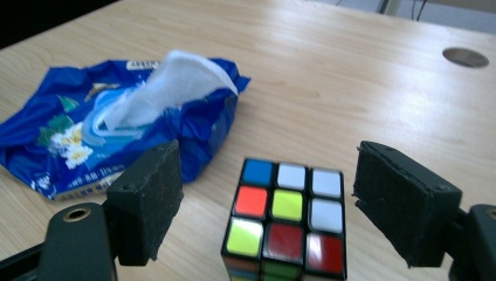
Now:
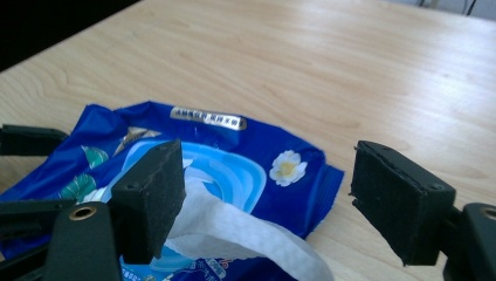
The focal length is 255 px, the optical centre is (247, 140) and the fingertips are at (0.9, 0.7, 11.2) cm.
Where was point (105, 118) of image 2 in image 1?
[74, 75]
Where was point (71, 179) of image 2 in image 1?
[51, 118]
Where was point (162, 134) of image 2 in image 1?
[121, 85]
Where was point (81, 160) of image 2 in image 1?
[57, 105]
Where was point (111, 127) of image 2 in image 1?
[79, 81]
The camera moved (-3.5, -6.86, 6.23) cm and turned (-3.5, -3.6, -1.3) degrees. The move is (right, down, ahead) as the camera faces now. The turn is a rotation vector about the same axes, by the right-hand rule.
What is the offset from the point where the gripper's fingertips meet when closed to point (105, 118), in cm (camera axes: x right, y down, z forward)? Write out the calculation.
Match in image 1: (74, 75)
Lens distortion: small
Without the rotation = (74, 75) rotated by (3.5, 3.6, 1.3) degrees = (95, 57)
Shift in y = 57 - 118 = -61 px
Pixels from centre = 57 - 140 = -83 px
Depth = (focal length × move down - pixels from centre × move ahead) / shift = (255 × (-6.86) - (-83) × 6.23) / (-61) = (-1749.3 - (-517.09)) / (-61) = -1232.21 / (-61) = 20.2 cm
Right of the camera = (x - centre x) × depth / focal length = (105 - 247) × 20.2 / 255 = -11.2 cm
Down from the camera = (y - centre y) × depth / focal length = (118 - 140) × 20.2 / 255 = -1.7 cm
Offset = (right, down, depth) - fingertips = (-11.2, -1.7, 20.2) - (0.9, 0.7, 11.2) = (-12.1, -2.4, 9.0) cm
If I closed now, would that point be between the fingertips? no
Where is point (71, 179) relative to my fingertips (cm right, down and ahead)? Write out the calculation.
Match in image 1: (51, 118)
Lens distortion: small
Without the rotation = (51, 118) rotated by (3.5, 3.6, 1.3) degrees = (75, 99)
Shift in y = 99 - 179 = -80 px
Pixels from centre = 99 - 140 = -41 px
Depth = (focal length × move down - pixels from centre × move ahead) / shift = (255 × (-6.86) - (-41) × 6.23) / (-80) = (-1749.3 - (-255.43)) / (-80) = -1493.87 / (-80) = 18.7 cm
Right of the camera = (x - centre x) × depth / focal length = (71 - 247) × 18.7 / 255 = -12.9 cm
Down from the camera = (y - centre y) × depth / focal length = (179 - 140) × 18.7 / 255 = 2.9 cm
Offset = (right, down, depth) - fingertips = (-12.9, 2.9, 18.7) - (0.9, 0.7, 11.2) = (-13.8, 2.2, 7.5) cm
If I closed now, would that point be between the fingertips? no
